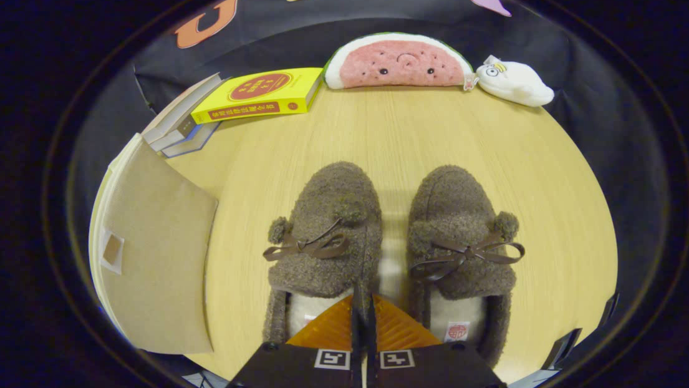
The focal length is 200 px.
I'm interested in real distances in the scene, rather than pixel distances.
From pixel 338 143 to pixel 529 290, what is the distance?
0.318 meters

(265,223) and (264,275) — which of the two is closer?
(264,275)

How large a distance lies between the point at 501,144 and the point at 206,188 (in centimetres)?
48.4

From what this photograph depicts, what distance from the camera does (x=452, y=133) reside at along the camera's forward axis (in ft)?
0.866

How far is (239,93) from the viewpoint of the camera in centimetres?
33.0

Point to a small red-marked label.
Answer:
[456, 331]

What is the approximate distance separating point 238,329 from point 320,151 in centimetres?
27.3

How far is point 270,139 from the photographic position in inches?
12.23

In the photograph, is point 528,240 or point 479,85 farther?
point 479,85

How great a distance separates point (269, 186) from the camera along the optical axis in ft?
0.803

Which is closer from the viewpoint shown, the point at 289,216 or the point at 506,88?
the point at 289,216

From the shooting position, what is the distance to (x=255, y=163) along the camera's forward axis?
0.279 m

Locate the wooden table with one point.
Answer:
[551, 187]

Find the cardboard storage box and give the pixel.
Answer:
(152, 256)

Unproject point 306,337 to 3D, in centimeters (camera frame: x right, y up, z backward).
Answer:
(-2.3, -8.1, -7.4)

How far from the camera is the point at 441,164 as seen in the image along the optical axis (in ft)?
0.745

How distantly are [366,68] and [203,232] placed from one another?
1.331ft

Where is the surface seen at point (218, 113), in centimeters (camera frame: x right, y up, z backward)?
(-26.4, 19.4, -31.7)

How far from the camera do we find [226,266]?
0.189 metres

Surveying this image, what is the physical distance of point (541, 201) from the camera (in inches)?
6.67
